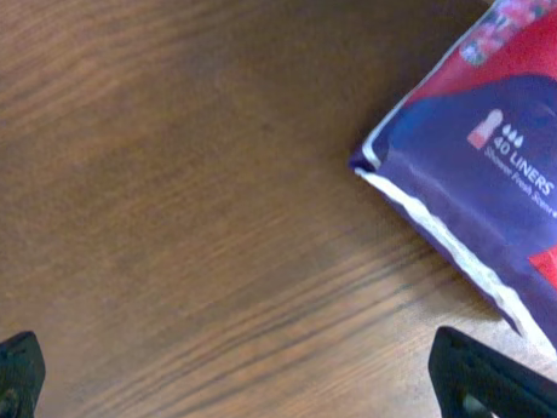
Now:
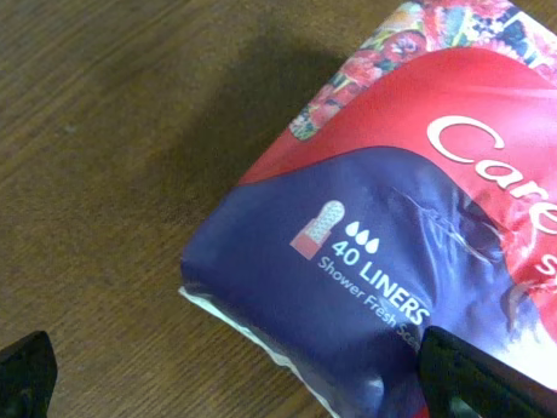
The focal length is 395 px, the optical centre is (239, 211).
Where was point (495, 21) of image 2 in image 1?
out of view
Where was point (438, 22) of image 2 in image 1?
out of view
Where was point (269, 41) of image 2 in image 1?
out of view
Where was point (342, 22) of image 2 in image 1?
out of view
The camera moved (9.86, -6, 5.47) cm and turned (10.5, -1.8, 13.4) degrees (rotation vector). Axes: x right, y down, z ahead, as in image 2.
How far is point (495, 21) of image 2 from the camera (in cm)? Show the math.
In image 1: out of view, so can't triangulate
Estimated depth ≈ 10.9 cm
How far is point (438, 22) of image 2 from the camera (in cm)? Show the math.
In image 1: out of view, so can't triangulate
Estimated depth ≈ 11.1 cm
